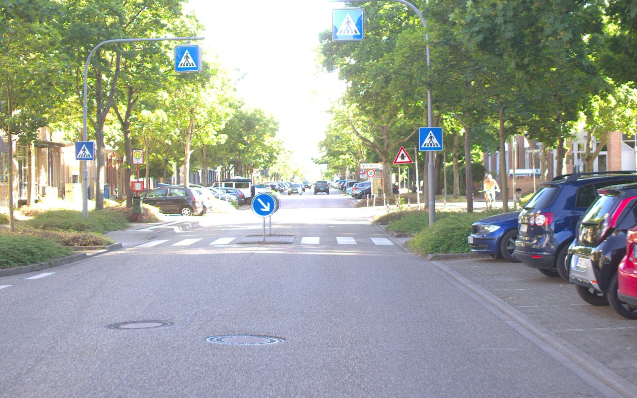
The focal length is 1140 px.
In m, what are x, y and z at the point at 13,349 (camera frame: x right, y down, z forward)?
(-2.88, 1.46, 10.80)

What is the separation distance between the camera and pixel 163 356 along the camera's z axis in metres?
10.0

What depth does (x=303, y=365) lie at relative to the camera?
949 cm

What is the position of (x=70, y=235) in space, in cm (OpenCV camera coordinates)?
(-627, 103, 2896)

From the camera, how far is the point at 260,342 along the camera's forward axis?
10998 millimetres

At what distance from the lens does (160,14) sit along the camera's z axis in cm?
4404

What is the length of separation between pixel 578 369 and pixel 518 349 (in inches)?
42.8

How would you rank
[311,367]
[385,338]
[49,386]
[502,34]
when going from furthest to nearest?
[502,34]
[385,338]
[311,367]
[49,386]

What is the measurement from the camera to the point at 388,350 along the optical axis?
10432mm

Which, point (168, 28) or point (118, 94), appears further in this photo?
point (118, 94)

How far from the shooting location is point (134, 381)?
8.77 metres

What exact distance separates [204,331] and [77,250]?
45.5 feet

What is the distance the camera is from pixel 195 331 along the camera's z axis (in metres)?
11.7

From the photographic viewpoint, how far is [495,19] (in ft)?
59.8

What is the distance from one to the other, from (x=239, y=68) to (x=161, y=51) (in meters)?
24.7

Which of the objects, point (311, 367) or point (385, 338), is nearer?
point (311, 367)

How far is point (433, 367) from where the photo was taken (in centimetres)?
952

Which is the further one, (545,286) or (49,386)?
(545,286)

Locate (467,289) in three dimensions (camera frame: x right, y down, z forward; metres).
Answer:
(2.25, 1.39, 16.87)

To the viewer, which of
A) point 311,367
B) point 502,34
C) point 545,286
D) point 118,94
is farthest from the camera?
point 118,94

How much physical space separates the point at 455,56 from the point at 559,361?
18552 mm

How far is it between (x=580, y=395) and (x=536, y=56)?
1493 centimetres

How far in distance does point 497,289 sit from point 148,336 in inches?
258
